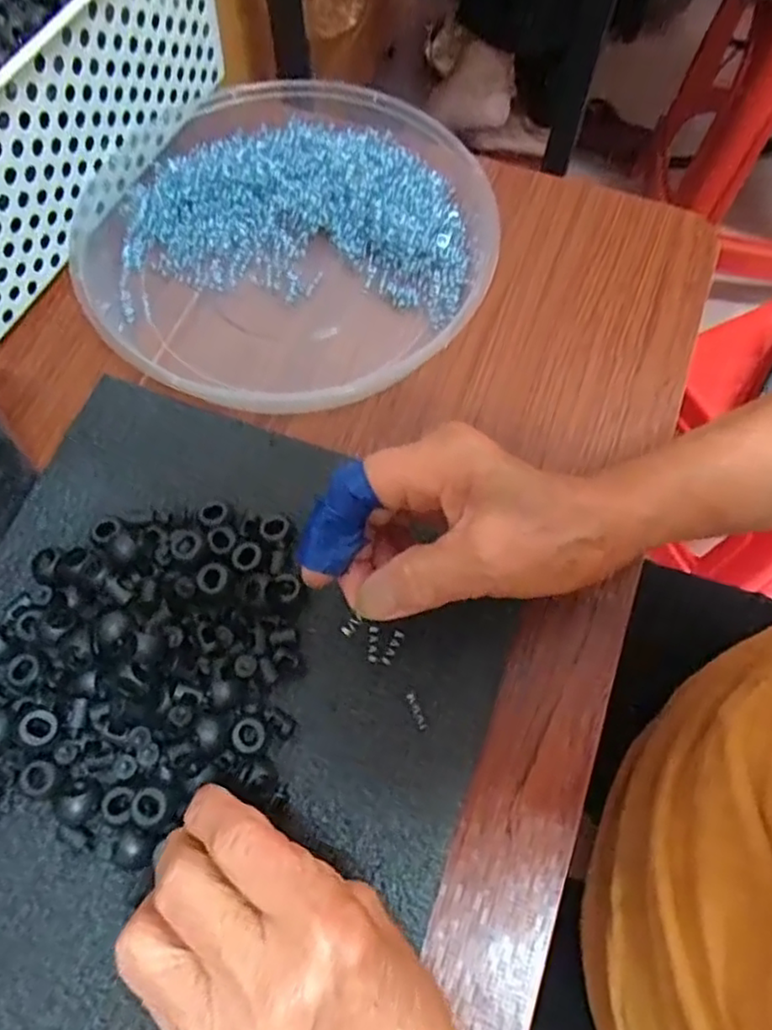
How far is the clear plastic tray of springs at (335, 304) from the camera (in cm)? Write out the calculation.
Endpoints: (70, 245), (501, 245)
Physical size ≈ 25.5 cm
Size in pixels = 501 - 70 = 431 px
Focal length ≈ 660 px
Distance from the camera = focal length · physical size / size in pixels = 660 · 25.5 / 431 = 39.0 cm
